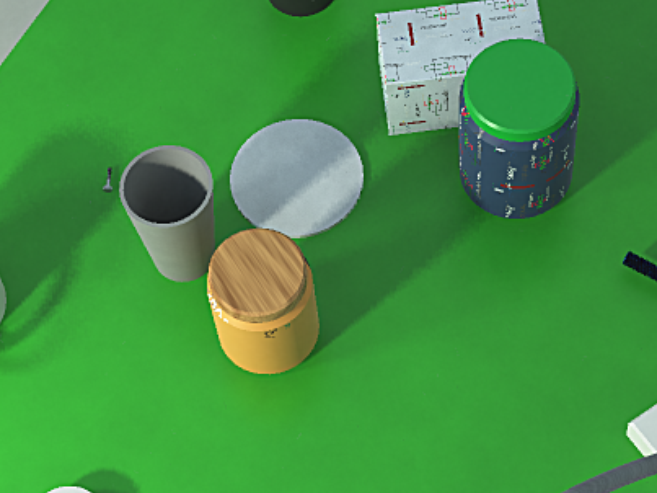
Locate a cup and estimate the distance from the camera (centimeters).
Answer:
(168, 199), 148.7 centimeters

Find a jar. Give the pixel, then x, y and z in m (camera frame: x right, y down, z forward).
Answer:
(517, 128), at (0.133, -0.083, 1.400)

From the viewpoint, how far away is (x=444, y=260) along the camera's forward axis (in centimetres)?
150.0

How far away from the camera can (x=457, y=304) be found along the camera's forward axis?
4.863 ft

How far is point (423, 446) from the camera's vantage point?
1.432m

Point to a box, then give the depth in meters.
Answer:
(442, 56), 1.494 meters

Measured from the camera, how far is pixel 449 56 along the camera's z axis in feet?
4.899

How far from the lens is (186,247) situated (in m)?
1.445

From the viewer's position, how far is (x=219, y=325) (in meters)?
1.422

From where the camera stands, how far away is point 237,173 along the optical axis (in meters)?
1.540

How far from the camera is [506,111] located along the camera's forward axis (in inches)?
55.37
